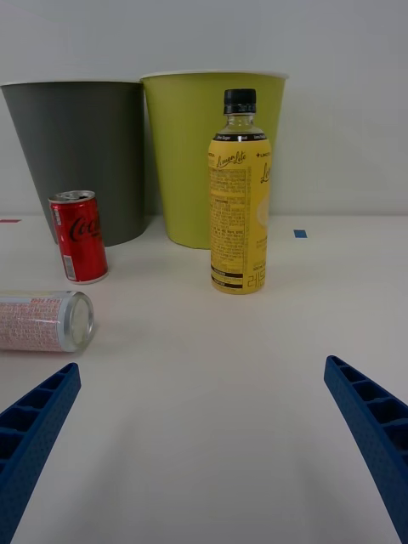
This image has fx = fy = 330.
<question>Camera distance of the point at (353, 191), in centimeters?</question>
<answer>62.6 cm</answer>
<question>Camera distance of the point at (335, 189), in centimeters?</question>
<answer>62.7 cm</answer>
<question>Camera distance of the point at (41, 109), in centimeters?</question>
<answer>41.6 cm</answer>
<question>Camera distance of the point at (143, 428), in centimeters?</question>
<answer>22.6 cm</answer>
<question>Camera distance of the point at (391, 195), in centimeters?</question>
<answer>62.1 cm</answer>
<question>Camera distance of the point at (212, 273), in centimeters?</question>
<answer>39.2 cm</answer>
